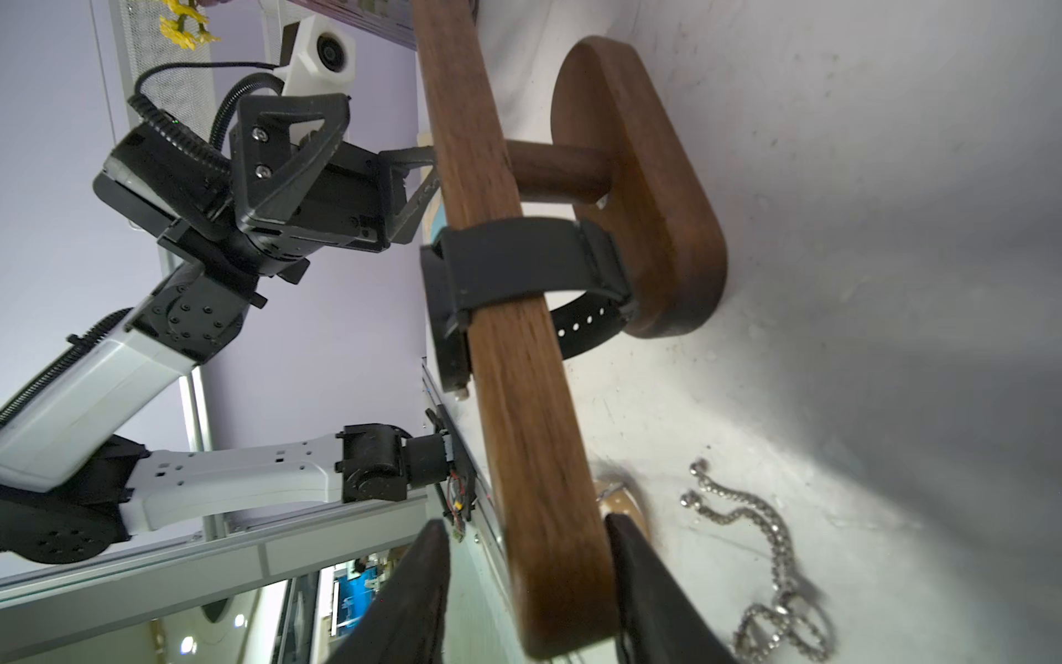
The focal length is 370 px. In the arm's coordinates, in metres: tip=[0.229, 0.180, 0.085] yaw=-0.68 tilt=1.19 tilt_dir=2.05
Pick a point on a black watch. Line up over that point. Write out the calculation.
Black watch: at (518, 259)
Where the gripper would land: (732, 479)
Offset right in the picture ≈ -0.001 m
Offset up in the picture ≈ 0.065 m
Picture right, in the arm's axes = (cos(yaw), sin(yaw)) = (cos(-0.68), sin(-0.68)) = (0.778, -0.629)
Picture up, in the arm's axes = (-sin(yaw), cos(yaw)) = (0.629, 0.778)
Move = offset right × picture right + offset up × picture up = -0.001 × (0.778, -0.629) + 0.065 × (0.629, 0.778) = (0.040, 0.051) m
Goal = tip + move = (0.229, 0.180) + (0.040, 0.051) = (0.269, 0.231) m
Distance to move = √(0.040² + 0.051²) = 0.065 m
Lined up to begin with (within 0.02 m)? 0.065 ≥ 0.02, so no
